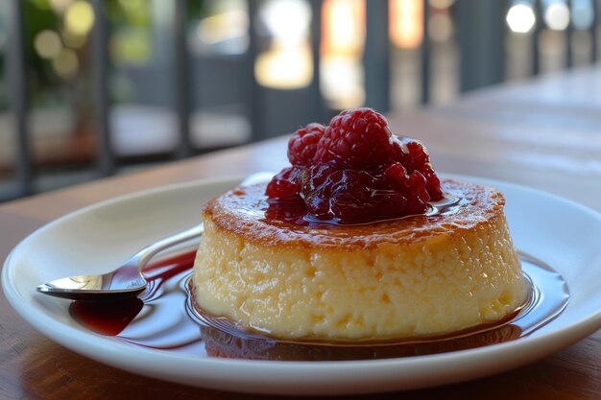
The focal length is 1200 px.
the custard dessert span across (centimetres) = 8
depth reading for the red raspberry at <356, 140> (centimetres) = 32
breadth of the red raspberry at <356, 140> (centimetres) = 2
